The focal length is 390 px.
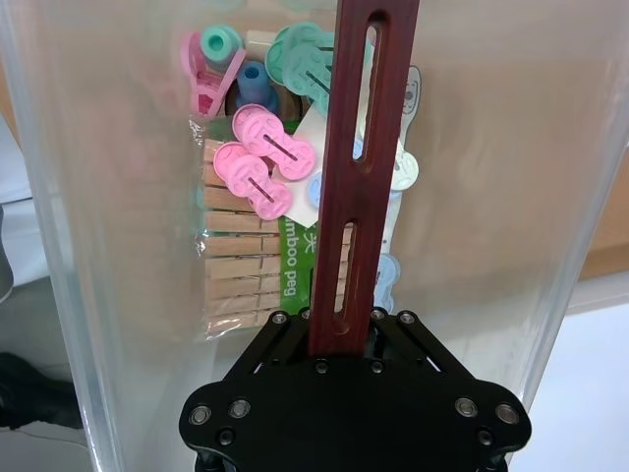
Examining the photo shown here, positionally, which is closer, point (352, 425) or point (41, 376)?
point (352, 425)

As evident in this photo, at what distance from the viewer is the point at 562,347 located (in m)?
0.357

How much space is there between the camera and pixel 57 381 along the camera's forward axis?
1.020m

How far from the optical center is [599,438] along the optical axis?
0.403 meters

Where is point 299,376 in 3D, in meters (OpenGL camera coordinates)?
(-0.004, -0.044, -0.121)

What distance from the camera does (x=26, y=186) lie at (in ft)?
1.437

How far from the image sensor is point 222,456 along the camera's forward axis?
99 mm

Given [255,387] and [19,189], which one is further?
[19,189]

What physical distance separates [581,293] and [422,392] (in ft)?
1.093

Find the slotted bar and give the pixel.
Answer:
(351, 188)

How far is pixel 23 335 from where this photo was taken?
0.967 metres

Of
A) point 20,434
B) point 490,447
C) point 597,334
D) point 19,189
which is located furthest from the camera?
point 20,434

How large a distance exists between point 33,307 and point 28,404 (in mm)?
250

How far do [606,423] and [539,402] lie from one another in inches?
3.29

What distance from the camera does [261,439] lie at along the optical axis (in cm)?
10.2

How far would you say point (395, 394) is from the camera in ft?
0.374

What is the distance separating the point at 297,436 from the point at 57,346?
1.118 metres

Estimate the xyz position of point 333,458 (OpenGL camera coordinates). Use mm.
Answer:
(5, -56, -97)
